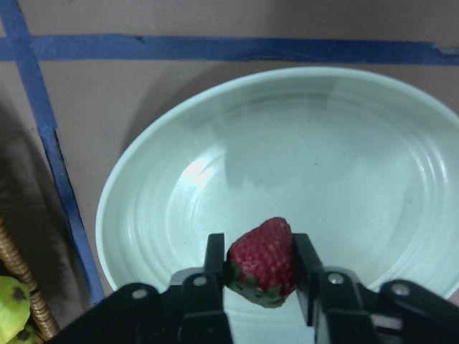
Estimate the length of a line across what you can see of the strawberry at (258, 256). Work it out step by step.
True size ~ 3.2 cm
Edges: (256, 227), (262, 306)
Apparent size = sqrt((262 - 256)**2 + (306 - 227)**2) = 79 px
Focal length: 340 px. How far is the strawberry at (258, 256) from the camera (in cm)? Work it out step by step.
Depth = focal length * true size / apparent size = 340 * 3.2 / 79 = 13.8 cm
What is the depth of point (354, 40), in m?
0.139
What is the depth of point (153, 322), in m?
0.100
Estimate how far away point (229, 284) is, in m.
0.137
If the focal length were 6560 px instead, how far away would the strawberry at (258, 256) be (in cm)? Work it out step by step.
Depth = focal length * true size / apparent size = 6560 * 3.2 / 79 = 265.7 cm
